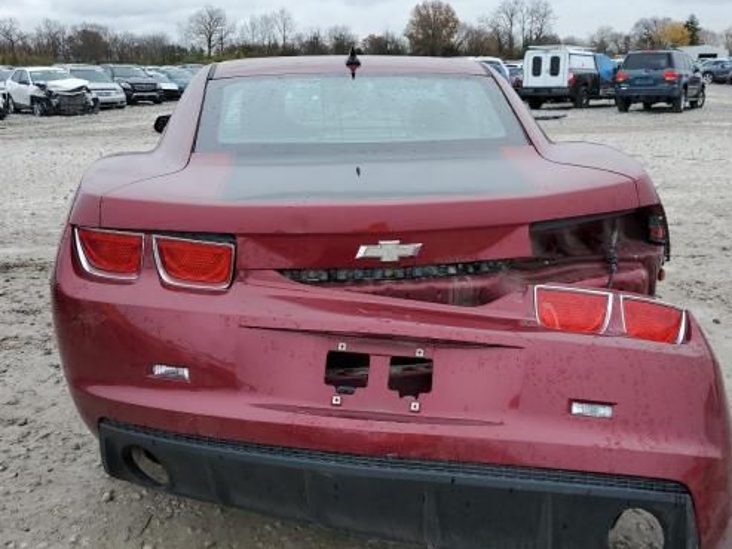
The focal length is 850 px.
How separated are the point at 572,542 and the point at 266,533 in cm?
113

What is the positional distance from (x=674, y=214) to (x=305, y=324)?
21.0 feet

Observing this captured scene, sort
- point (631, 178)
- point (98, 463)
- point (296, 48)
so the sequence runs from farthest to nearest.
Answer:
1. point (296, 48)
2. point (98, 463)
3. point (631, 178)

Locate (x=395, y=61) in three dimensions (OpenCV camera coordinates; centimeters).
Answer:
(13, -89, 357)

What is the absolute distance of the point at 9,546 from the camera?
2.60 meters

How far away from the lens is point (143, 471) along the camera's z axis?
228 cm

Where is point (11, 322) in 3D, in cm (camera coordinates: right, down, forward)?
(-194, 26, 475)

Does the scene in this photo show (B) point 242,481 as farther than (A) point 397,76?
No

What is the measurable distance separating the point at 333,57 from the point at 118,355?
1962mm

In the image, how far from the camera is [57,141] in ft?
54.4

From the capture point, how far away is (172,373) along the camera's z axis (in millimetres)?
2116

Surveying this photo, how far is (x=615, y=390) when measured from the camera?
1.87 m

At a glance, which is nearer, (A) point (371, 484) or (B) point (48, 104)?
(A) point (371, 484)

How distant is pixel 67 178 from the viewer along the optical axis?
1073 cm

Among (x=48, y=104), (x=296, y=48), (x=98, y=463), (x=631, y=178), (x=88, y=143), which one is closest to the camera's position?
(x=631, y=178)

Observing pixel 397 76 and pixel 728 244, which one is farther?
pixel 728 244

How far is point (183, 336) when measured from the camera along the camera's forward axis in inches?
82.0

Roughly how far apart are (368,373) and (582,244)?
720 millimetres

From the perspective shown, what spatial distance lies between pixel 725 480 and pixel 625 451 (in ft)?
0.85

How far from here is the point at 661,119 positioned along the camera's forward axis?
2053 cm

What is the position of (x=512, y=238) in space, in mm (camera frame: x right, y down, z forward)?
(371, -92, 2138)

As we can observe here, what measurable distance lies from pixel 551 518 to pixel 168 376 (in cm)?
98

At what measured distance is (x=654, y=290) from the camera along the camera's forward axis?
2.49 m
